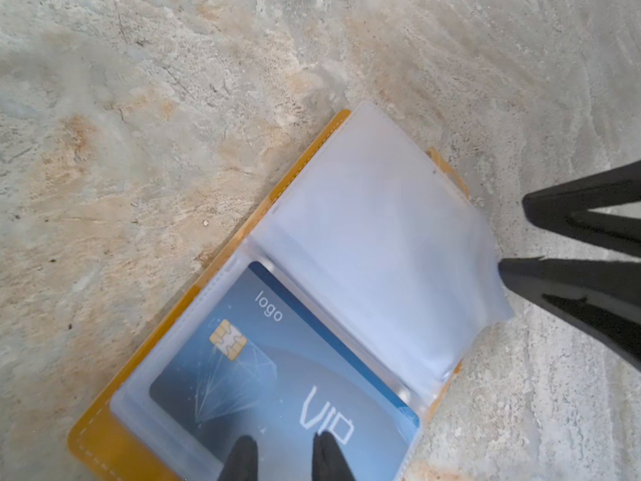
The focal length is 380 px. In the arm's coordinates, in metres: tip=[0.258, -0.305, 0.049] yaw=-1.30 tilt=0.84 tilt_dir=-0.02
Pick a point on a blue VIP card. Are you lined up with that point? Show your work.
Blue VIP card: pixel (263, 377)
Going straight down, the gripper lands at: (247, 435)
Offset right in the image ≈ 0.006 m
Offset up in the image ≈ 0.016 m
Image right, in the arm's axes = (cos(yaw), sin(yaw)) = (cos(-1.30), sin(-1.30)) = (0.267, -0.964)
Image up, in the arm's axes = (-sin(yaw), cos(yaw)) = (0.964, 0.267)
Move = offset right × image right + offset up × image up = 0.006 × (0.267, -0.964) + 0.016 × (0.964, 0.267) = (0.017, -0.002) m
New position = tip + move = (0.258, -0.305) + (0.017, -0.002) = (0.275, -0.307) m
Length of the move = √(0.017² + (-0.002)²) = 0.017 m
Lined up (within 0.02 m)? 0.017 < 0.02, so yes
